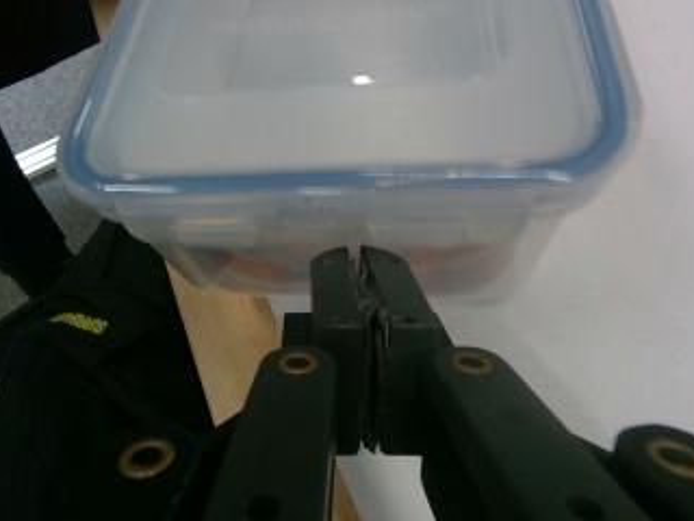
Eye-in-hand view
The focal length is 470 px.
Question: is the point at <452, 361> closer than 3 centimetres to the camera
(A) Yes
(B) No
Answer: (B) No

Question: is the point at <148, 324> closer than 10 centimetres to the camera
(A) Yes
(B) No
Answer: (B) No

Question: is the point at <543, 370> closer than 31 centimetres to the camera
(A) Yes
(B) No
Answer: (A) Yes

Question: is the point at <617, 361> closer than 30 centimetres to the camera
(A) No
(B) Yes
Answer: (B) Yes

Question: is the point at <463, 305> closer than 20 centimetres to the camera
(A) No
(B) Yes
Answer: (B) Yes

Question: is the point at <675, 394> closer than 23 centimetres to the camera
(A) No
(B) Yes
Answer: (B) Yes

